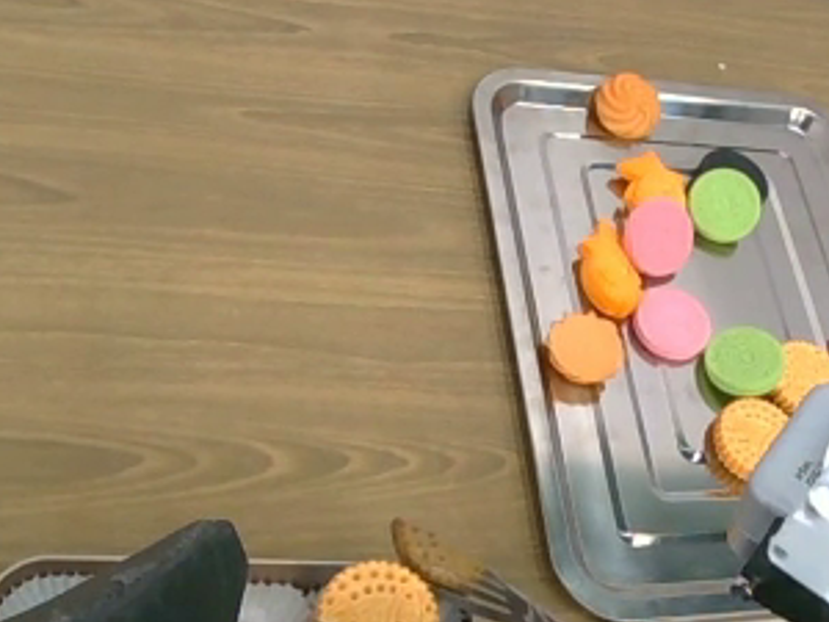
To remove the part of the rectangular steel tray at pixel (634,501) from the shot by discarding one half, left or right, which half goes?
Right.
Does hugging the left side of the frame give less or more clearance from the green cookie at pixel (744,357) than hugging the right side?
More.
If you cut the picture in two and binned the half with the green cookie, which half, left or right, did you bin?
Right.
